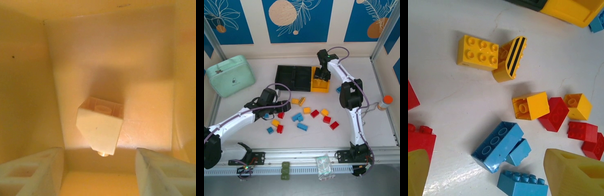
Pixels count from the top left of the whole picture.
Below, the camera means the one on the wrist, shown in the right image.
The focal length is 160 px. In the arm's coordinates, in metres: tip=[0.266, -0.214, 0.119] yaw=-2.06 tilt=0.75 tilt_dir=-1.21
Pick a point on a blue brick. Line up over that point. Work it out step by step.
Blue brick: at (497, 145)
Spot straight below the gripper: (438, 136)
Error right in the image ~ 0.059 m
Error up in the image ~ -0.011 m
Image right, in the arm's axes = (cos(yaw), sin(yaw)) = (cos(-2.06), sin(-2.06)) = (-0.470, -0.883)
Image up, in the arm's axes = (-sin(yaw), cos(yaw)) = (0.883, -0.470)
Move = error right * image right + error up * image up = 0.059 * (-0.470, -0.883) + (-0.011) * (0.883, -0.470) = (-0.037, -0.047) m
Target = tip + move = (0.266, -0.214) + (-0.037, -0.047) = (0.229, -0.261) m
Length of the move = sqrt((-0.037)**2 + (-0.047)**2) = 0.060 m
Lined up before the move (within 0.02 m)? 0.060 >= 0.02, so no
